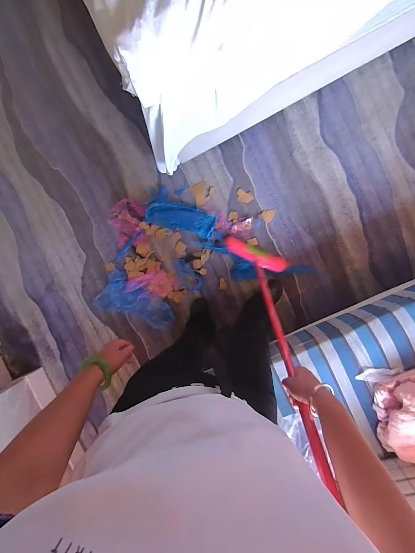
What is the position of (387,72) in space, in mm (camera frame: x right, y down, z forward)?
(798, -905, 1036)

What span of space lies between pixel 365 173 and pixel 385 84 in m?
0.38

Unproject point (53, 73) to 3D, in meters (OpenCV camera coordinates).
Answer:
(-0.779, -1.029, 1.180)

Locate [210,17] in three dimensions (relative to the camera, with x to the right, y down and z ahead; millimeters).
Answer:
(8, -692, 623)

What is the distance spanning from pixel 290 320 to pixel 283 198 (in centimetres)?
61.3

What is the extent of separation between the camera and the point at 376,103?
3.484ft

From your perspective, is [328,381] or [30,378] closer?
[328,381]

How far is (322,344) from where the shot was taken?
83.9cm

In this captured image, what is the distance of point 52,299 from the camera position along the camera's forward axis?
50.97 inches

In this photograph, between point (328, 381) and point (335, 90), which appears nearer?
point (328, 381)

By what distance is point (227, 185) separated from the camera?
46.18 inches

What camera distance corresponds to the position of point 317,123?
3.637 feet

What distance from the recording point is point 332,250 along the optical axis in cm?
114.4

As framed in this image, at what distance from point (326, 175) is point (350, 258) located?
0.42 meters

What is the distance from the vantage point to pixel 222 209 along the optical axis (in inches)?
46.65

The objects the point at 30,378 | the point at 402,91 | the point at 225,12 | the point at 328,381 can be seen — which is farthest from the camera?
the point at 30,378

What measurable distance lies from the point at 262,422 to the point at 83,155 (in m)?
1.44

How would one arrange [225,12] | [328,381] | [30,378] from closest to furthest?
[225,12]
[328,381]
[30,378]

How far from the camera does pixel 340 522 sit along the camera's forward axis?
0.19 meters

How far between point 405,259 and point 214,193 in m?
0.96

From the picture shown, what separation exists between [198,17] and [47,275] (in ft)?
4.20

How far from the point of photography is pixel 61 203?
1.23 m

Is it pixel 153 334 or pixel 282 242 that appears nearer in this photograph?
pixel 282 242
